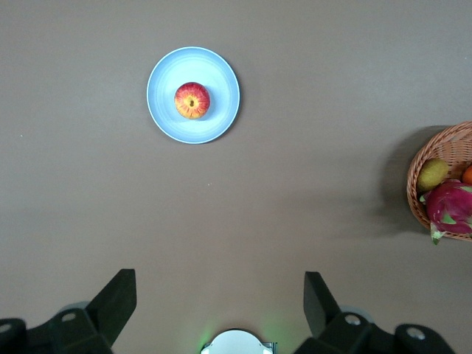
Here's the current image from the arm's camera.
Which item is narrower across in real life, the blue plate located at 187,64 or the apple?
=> apple
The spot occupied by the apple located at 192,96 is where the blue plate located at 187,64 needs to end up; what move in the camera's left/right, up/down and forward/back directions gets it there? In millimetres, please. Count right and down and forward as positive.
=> 17, 79, -39
